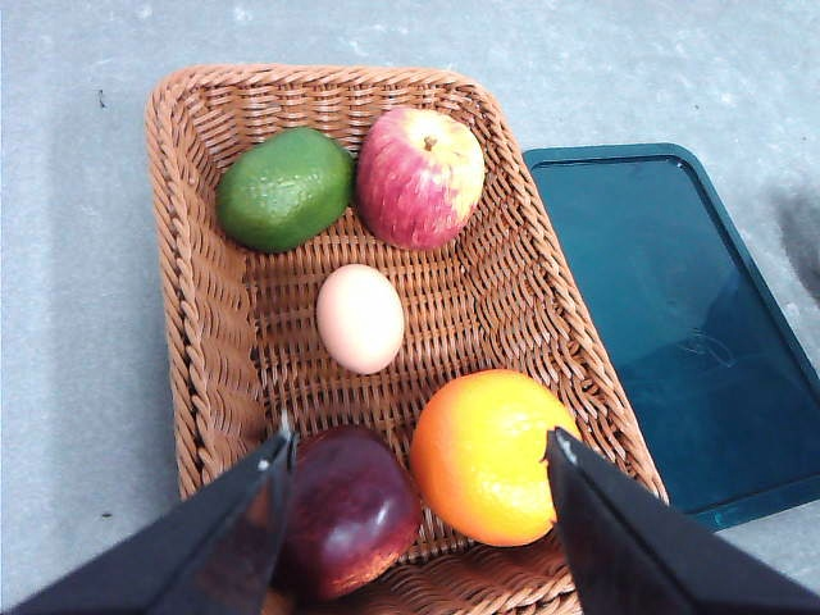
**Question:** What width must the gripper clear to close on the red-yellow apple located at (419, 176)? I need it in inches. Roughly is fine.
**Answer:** 3 in

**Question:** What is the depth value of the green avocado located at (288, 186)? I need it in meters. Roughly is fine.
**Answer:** 0.29 m

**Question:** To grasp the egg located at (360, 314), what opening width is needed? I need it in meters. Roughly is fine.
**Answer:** 0.04 m

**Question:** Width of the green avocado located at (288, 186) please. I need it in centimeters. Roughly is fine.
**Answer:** 5 cm

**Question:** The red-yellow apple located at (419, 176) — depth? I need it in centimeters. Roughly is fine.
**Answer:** 30 cm

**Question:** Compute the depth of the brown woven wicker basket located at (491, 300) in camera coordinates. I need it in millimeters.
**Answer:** 339 mm

